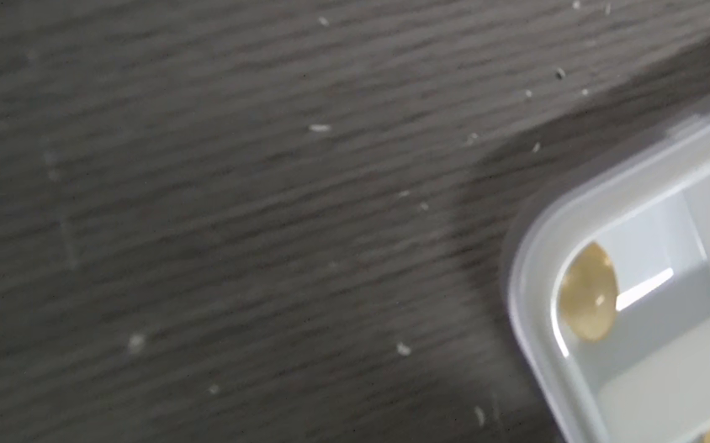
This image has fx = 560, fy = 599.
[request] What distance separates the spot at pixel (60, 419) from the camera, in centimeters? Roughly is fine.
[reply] 9 centimeters
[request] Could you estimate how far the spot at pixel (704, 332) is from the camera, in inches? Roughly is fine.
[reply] 3 inches
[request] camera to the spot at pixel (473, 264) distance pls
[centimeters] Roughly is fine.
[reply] 9 centimeters
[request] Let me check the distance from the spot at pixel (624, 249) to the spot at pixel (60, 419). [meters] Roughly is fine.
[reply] 0.08 meters
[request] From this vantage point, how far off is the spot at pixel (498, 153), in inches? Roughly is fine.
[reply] 3 inches
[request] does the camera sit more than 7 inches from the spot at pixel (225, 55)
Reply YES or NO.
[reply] NO
